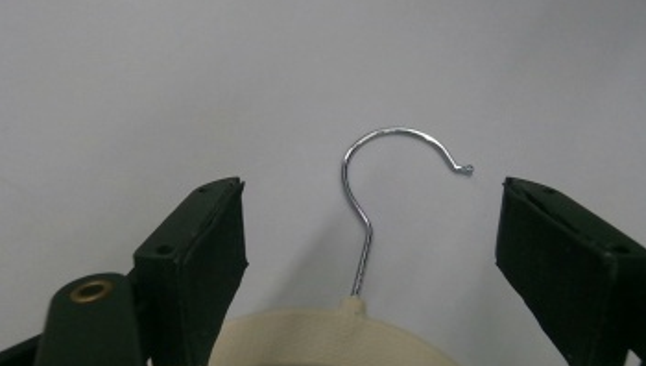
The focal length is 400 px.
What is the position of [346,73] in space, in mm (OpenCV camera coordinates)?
(11, -53, 191)

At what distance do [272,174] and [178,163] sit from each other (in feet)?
0.131

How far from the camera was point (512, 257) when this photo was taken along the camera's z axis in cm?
9.4

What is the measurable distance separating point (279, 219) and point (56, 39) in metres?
0.155

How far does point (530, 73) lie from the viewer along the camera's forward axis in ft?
0.626

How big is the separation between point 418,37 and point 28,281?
0.198 m

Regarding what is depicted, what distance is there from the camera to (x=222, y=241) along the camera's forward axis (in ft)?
0.276

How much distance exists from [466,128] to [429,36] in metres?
0.059

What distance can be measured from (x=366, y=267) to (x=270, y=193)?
4.8cm

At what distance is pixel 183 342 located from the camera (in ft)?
0.228

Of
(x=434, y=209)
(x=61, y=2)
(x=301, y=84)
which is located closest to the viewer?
(x=434, y=209)

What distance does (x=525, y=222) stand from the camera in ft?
0.289

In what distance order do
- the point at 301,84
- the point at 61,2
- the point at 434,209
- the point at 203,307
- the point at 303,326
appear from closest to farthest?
1. the point at 203,307
2. the point at 303,326
3. the point at 434,209
4. the point at 301,84
5. the point at 61,2

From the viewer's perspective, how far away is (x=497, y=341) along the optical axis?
132 millimetres

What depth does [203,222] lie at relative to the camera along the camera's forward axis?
7.8 cm

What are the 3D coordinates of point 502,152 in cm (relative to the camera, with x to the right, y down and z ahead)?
(7.7, -1.3, 16.9)

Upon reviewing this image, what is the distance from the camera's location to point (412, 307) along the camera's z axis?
138mm

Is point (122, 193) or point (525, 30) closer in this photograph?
point (122, 193)

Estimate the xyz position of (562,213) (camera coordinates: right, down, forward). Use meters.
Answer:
(0.048, 0.006, 0.079)

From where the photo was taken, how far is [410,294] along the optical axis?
14.0 cm

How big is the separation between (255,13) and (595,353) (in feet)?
0.672

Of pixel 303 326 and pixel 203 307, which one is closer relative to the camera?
pixel 203 307

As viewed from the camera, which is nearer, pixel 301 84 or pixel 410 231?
pixel 410 231
